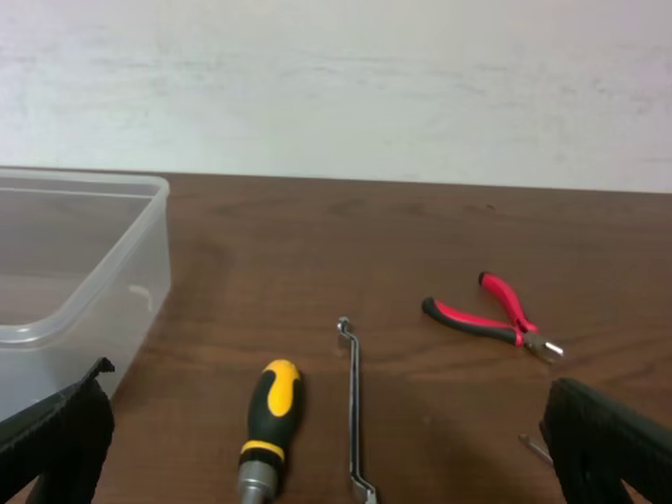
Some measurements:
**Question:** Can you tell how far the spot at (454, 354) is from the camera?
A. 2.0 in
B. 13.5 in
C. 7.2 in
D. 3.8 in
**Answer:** B.

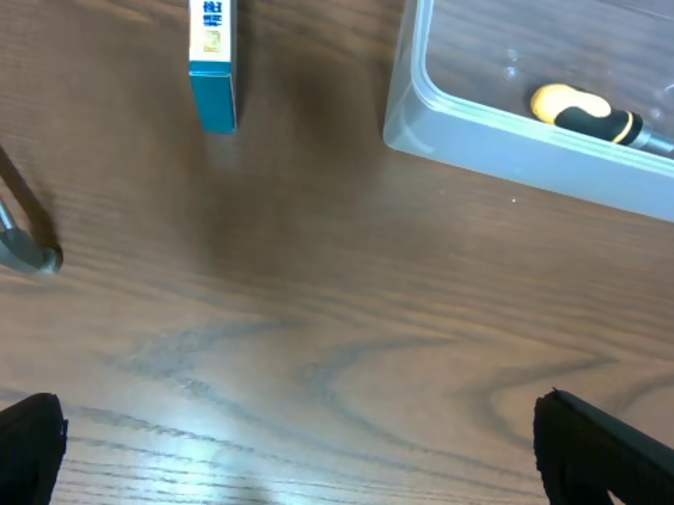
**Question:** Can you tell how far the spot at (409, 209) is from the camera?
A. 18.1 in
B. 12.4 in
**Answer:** B.

